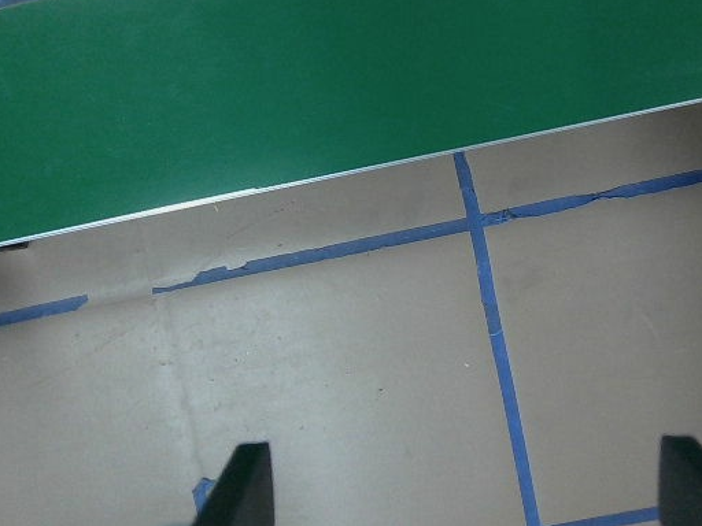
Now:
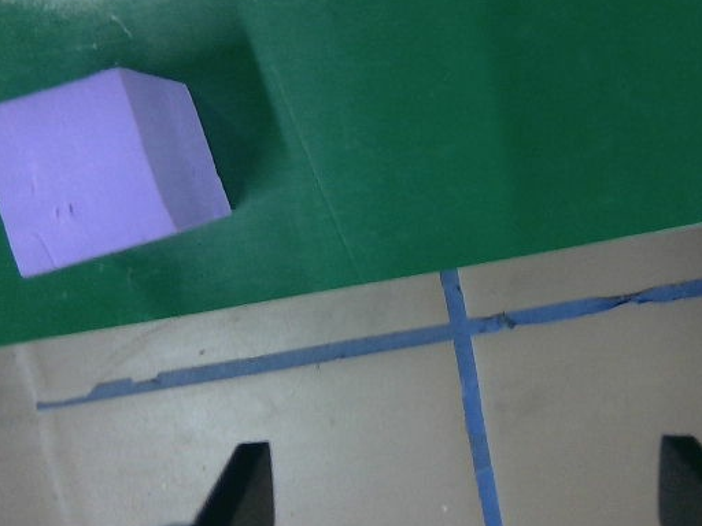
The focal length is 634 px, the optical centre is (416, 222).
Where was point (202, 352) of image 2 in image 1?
[280, 244]
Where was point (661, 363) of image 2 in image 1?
[629, 245]
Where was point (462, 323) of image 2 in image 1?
[476, 218]
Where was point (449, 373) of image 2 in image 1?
[467, 256]
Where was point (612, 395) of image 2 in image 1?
[592, 271]
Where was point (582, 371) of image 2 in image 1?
[568, 253]
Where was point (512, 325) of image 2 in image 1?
[514, 218]
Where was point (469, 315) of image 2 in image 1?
[482, 211]
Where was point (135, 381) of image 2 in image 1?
[228, 269]
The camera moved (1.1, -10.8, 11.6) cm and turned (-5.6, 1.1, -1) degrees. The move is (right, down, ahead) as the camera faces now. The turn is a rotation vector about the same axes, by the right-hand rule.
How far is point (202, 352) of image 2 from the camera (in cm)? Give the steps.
Match in image 1: (280, 244)
Lens distortion: small
Without the rotation = (280, 244) rotated by (5.6, -1.1, 1) degrees = (267, 179)
Parallax in y = 179 - 352 = -173 px
Pixels from centre = 179 - 222 = -43 px
Depth = (focal length × move down - pixels from centre × move ahead) / parallax = (634 × (-10.8) - (-43) × 11.6) / (-173) = (-6847.2 - (-498.8)) / (-173) = -6348.4 / (-173) = 36.7 cm
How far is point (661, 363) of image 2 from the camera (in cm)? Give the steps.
Match in image 1: (629, 245)
Lens distortion: small
Without the rotation = (629, 245) rotated by (5.6, -1.1, 1) degrees = (616, 187)
Parallax in y = 187 - 363 = -176 px
Pixels from centre = 187 - 222 = -35 px
Depth = (focal length × move down - pixels from centre × move ahead) / parallax = (634 × (-10.8) - (-35) × 11.6) / (-176) = (-6847.2 - (-406)) / (-176) = -6441.2 / (-176) = 36.6 cm
